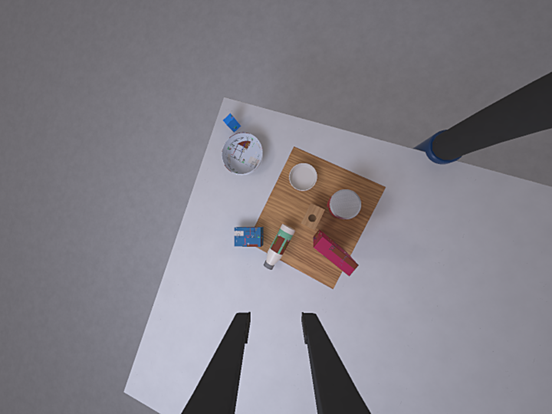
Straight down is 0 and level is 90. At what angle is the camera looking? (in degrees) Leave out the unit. 10
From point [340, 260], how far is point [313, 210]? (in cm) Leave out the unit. 18.7
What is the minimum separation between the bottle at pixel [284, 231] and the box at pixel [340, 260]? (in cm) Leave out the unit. 5.4
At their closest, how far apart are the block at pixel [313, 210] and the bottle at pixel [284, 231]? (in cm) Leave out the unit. 2.9
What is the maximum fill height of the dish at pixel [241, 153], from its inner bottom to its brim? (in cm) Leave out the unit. 4.0
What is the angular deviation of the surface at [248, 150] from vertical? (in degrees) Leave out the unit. 90
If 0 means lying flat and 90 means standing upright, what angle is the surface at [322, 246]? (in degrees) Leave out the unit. 0
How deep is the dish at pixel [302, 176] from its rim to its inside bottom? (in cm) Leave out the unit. 2.0
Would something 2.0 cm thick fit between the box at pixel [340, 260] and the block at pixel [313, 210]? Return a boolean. False
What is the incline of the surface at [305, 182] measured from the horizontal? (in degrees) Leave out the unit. 0
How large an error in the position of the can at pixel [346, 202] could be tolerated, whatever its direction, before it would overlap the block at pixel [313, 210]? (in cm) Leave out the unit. 1.0
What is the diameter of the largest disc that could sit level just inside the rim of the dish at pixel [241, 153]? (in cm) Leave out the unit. 12.4
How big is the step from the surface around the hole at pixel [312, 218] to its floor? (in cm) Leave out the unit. 1.8
